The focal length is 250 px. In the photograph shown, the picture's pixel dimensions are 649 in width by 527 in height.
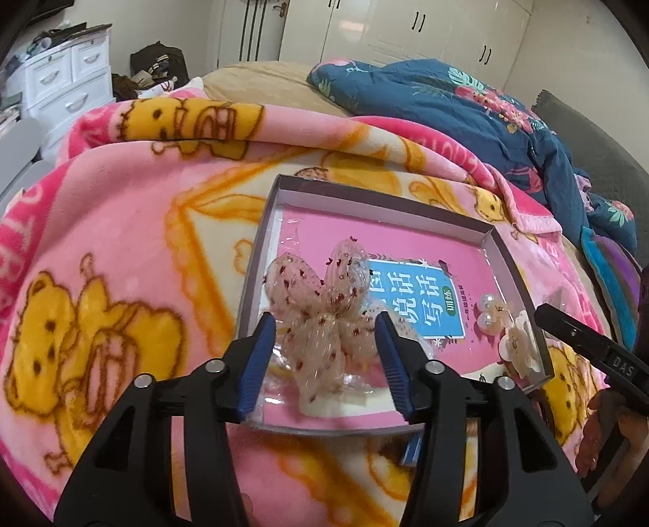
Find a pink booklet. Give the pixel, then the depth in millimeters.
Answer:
(406,292), 230 millimeters

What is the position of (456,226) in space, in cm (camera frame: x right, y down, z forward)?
(17.7, -4.8, 30.0)

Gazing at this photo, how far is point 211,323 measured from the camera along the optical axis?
174mm

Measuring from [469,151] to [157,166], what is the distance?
530 mm

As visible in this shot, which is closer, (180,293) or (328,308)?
(328,308)

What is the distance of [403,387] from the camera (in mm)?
71

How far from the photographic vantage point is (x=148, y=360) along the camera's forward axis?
5.50 inches

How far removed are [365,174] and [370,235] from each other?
0.13 metres

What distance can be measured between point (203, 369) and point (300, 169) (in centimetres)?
30.2

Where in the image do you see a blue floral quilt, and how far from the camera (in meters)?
[467,105], 0.411 meters

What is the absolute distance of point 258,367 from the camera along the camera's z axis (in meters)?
0.09

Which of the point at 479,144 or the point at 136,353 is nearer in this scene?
the point at 136,353

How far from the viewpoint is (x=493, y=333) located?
215 millimetres

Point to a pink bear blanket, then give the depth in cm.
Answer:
(120, 243), 18.6 cm

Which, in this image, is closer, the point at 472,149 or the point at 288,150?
the point at 288,150

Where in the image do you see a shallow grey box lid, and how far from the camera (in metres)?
[365,198], 0.270 metres

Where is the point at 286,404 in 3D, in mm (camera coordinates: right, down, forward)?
(-25, 95, 149)

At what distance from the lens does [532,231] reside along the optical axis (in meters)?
0.39

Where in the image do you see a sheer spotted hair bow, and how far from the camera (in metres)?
(324, 300), 0.160 metres

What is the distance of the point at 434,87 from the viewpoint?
0.44 m

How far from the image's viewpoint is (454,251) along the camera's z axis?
295 mm

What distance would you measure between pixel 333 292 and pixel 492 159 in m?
0.52
